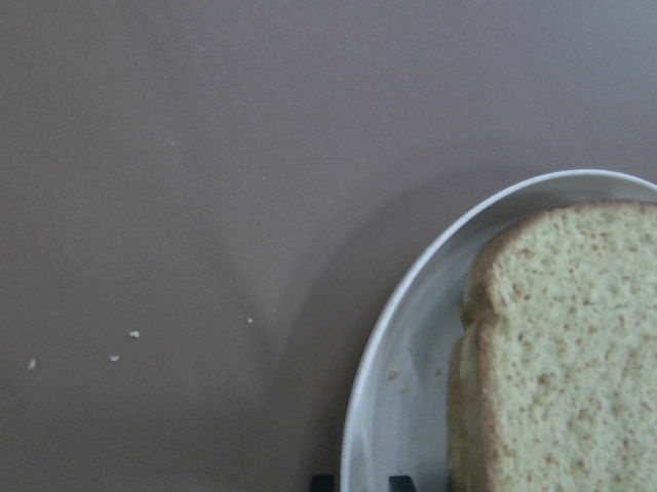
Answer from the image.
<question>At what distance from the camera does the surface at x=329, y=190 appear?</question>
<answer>The camera is separated from the surface at x=329, y=190 by 170 millimeters.</answer>
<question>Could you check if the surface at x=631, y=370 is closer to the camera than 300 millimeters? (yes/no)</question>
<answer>Yes</answer>
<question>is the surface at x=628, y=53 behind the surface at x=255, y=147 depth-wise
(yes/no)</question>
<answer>Yes</answer>
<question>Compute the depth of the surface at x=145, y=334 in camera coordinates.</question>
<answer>The distance from the camera to the surface at x=145, y=334 comes out to 149 millimeters.</answer>
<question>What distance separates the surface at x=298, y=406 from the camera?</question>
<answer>Looking through the camera, the surface at x=298, y=406 is about 162 millimeters away.</answer>
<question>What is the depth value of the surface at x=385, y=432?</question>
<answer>From where the picture was taken, the surface at x=385, y=432 is about 162 millimeters away.</answer>
